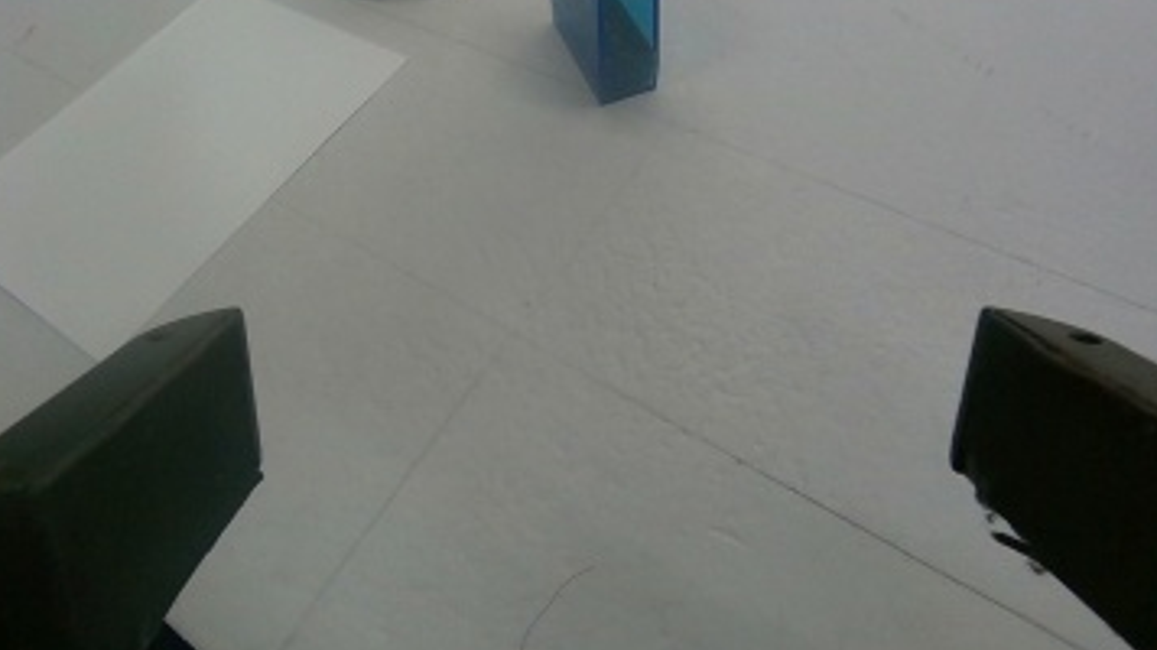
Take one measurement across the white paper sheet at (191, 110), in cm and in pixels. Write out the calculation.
True size ≈ 14.7 cm
Edges: (13, 292), (291, 10)
Size in the image = √((291 − 13)² + (292 − 10)²) = 396 px
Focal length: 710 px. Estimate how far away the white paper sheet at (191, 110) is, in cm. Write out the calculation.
Distance from the camera = focal length × true size / size in the image = 710 × 14.7 / 396 = 26.4 cm
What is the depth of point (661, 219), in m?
0.21
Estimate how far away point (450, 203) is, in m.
0.23
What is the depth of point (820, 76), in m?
0.24
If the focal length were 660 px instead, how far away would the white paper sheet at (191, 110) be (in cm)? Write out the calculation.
Distance from the camera = focal length × true size / size in the image = 660 × 14.7 / 396 = 24.5 cm
